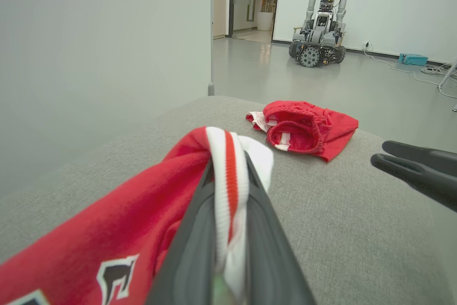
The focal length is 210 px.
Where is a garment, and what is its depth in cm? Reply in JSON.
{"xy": [307, 129], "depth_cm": 31.8}
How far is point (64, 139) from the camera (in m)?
0.527
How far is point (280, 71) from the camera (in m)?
2.320
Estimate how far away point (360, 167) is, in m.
0.315
